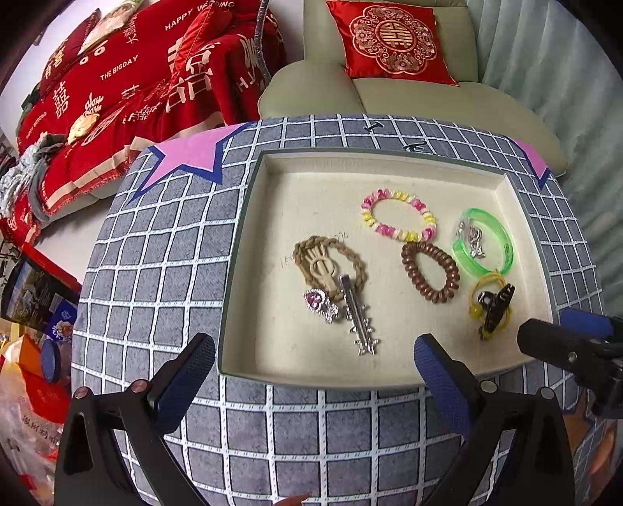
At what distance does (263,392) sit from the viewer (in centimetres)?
16.4

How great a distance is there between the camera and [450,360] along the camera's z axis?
8.2 cm

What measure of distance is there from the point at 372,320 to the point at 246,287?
104mm

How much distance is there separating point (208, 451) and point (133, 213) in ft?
0.960

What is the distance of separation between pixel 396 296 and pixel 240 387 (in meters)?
0.145

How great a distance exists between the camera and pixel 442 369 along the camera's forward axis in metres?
0.079

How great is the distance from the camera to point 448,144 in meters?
0.271

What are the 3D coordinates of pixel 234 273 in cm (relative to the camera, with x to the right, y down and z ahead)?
(-6.1, 0.5, 17.5)

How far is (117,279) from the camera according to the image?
21.1cm

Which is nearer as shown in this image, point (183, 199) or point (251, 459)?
point (251, 459)

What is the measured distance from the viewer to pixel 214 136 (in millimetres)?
304

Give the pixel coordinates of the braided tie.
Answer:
(330, 256)

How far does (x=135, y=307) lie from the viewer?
19.7 centimetres

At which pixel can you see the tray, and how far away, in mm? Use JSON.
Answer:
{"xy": [249, 233], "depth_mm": 202}

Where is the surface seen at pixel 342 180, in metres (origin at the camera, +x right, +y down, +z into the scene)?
(0.029, -0.090, 0.241)

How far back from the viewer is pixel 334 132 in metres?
0.284

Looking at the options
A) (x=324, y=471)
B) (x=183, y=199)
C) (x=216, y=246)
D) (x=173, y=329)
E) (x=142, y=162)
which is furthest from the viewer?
(x=142, y=162)

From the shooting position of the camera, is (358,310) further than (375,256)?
No

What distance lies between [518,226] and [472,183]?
0.077m

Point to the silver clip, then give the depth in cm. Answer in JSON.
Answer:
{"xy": [356, 315], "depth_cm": 17.8}
